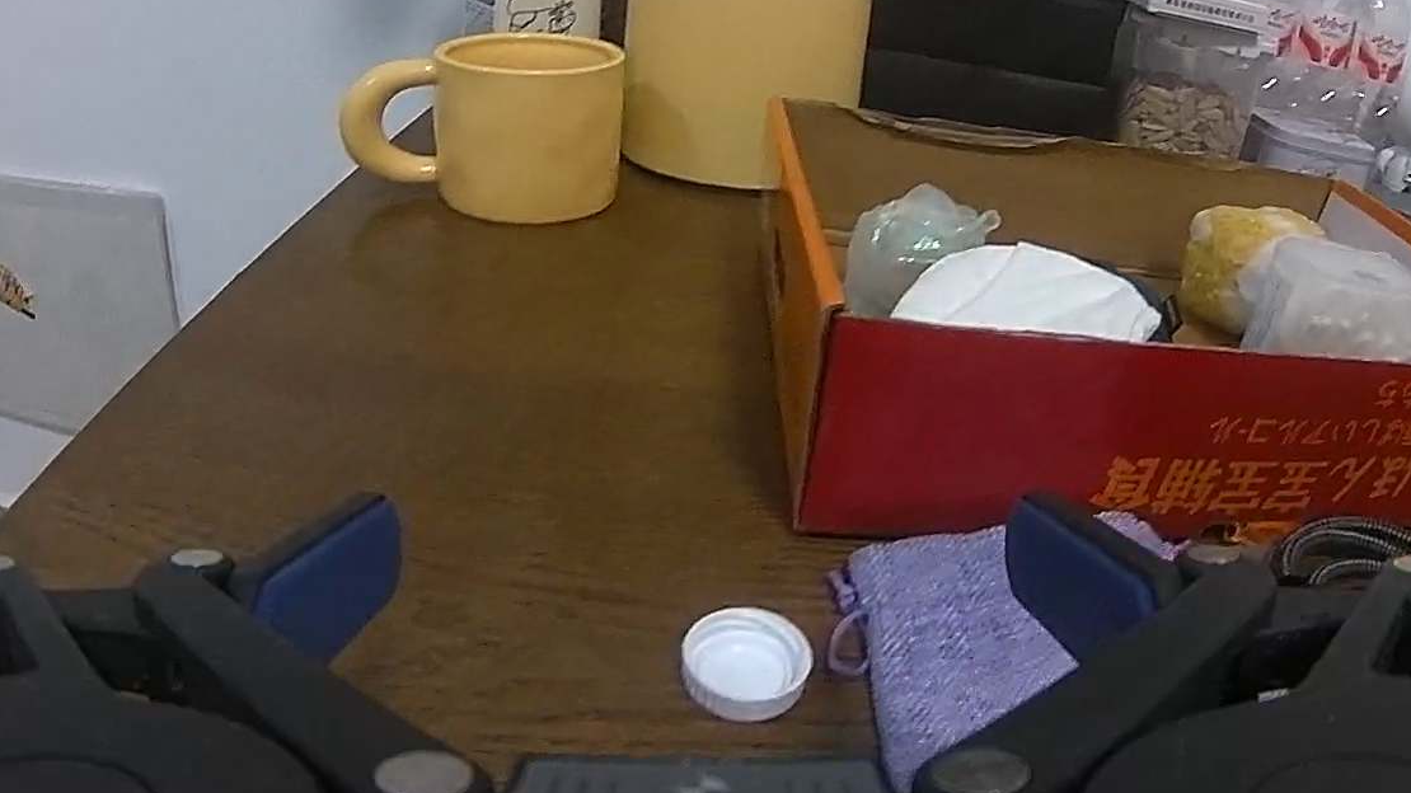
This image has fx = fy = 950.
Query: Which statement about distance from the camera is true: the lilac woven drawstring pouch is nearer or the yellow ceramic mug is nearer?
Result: the lilac woven drawstring pouch is nearer
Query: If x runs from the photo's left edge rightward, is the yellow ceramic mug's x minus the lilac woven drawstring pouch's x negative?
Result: yes
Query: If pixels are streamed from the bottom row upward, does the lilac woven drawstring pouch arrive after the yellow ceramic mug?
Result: no
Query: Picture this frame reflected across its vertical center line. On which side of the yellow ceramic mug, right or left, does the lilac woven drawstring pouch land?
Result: left
